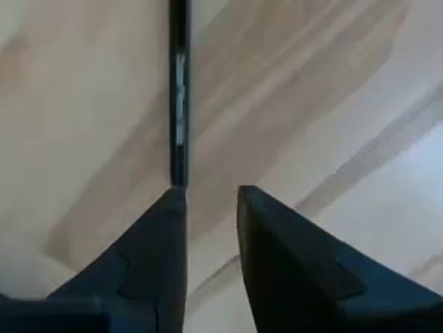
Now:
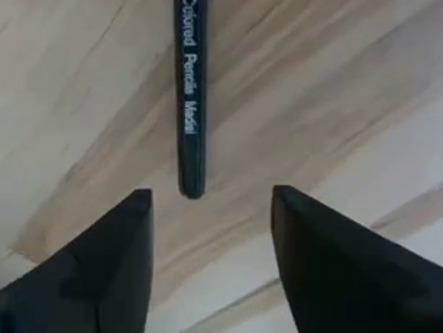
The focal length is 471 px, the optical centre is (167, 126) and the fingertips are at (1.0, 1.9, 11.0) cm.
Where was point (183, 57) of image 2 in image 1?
[176, 93]
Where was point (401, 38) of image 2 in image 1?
[304, 76]
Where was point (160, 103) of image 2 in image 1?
[157, 126]
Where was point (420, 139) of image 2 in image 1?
[322, 139]
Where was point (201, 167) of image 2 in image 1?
[186, 167]
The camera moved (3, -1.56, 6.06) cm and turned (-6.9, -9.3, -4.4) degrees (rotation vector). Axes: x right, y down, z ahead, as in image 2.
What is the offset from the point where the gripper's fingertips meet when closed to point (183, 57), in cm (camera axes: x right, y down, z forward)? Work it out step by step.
Same point in image 1: (176, 93)
Lens distortion: small
Corrected for the turn = (176, 93) rotated by (6.9, 9.3, 4.4) degrees = (259, 38)
Shift in x = 259 - 183 = 76 px
Pixels from centre = 259 - 167 = 92 px
Depth = (focal length * move right - pixels from centre * move ahead) / shift = (471 * 3 - 92 * 6.06) / 76 = (1413 - 557.52) / 76 = 855.48 / 76 = 11.3 cm
Right of the camera = (x - centre x) * depth / focal length = (183 - 167) * 11.3 / 471 = 0.4 cm
Down from the camera = (y - centre y) * depth / focal length = (57 - 126) * 11.3 / 471 = -1.7 cm
From the fingertips = (right, down, depth) - fingertips = (0.4, -1.7, 11.3) - (1.0, 1.9, 11.0) = (-0.6, -3.6, 0.3) cm
Between the fingers? no
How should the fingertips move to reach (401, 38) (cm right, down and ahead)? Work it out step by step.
Same point in image 1: (304, 76)
Lens distortion: small
Corrected for the turn = (304, 76) rotated by (6.9, 9.3, 4.4) degrees = (402, 27)
Shift in y = 27 - 38 = -11 px
Pixels from centre = 27 - 126 = -99 px
Depth = (focal length * move down - pixels from centre * move ahead) / shift = (471 * (-1.56) - (-99) * 6.06) / (-11) = (-734.76 - (-599.94)) / (-11) = -134.82 / (-11) = 12.3 cm
Right of the camera = (x - centre x) * depth / focal length = (401 - 167) * 12.3 / 471 = 6.1 cm
Down from the camera = (y - centre y) * depth / focal length = (38 - 126) * 12.3 / 471 = -2.3 cm
From the fingertips = (right, down, depth) - fingertips = (6.1, -2.3, 12.3) - (1.0, 1.9, 11.0) = (5.1, -4.2, 1.3) cm
Between the fingers? no
